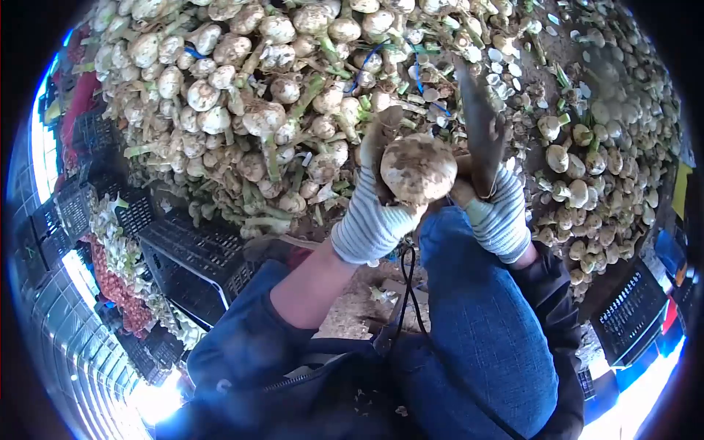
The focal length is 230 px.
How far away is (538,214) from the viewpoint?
0.416m

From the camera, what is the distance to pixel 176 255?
0.465 m

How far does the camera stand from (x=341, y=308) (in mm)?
727

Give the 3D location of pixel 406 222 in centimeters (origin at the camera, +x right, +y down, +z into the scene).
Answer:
(4.1, -0.4, 19.3)

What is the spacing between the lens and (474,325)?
0.185m

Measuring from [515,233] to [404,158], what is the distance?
0.463 feet

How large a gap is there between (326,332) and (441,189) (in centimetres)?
79.7

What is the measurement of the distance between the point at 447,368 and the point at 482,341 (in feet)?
0.130

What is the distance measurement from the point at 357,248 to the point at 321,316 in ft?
0.432

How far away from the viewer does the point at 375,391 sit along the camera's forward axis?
0.795 ft

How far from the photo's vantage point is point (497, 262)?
0.229m

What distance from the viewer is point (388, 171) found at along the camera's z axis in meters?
0.182

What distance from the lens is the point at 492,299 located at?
0.642ft

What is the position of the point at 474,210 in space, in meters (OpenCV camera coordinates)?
(0.116, -0.017, 0.206)

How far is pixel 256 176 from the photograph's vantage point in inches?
15.36

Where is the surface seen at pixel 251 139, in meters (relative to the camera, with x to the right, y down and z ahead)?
(-0.195, -0.158, 0.354)
